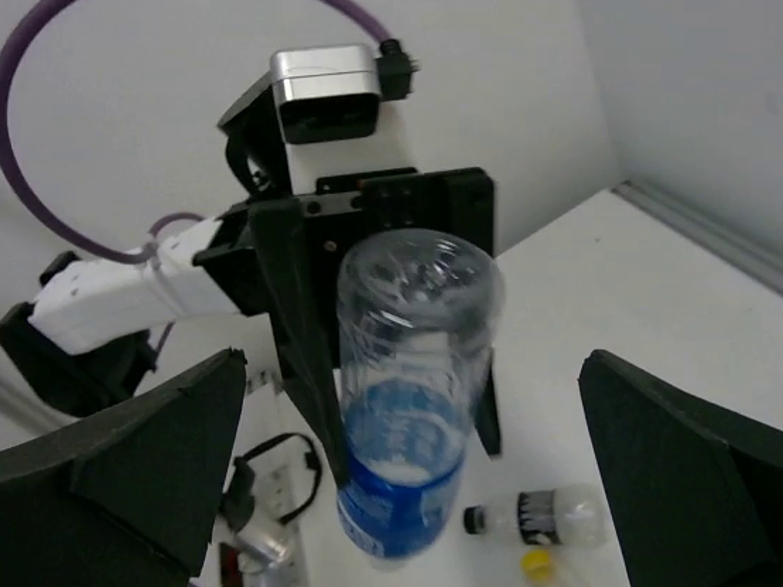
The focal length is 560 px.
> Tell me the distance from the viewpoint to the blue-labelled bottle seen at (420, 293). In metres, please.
0.204
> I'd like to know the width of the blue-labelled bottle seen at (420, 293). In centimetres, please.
5.7
